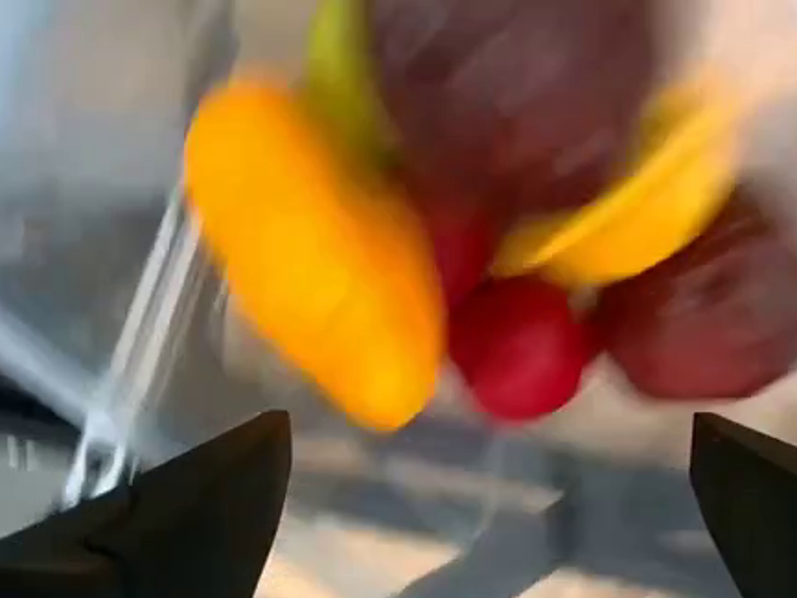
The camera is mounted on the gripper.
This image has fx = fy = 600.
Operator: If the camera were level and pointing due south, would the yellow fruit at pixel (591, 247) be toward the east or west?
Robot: West.
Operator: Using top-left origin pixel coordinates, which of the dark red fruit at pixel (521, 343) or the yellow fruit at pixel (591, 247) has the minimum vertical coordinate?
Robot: The yellow fruit.
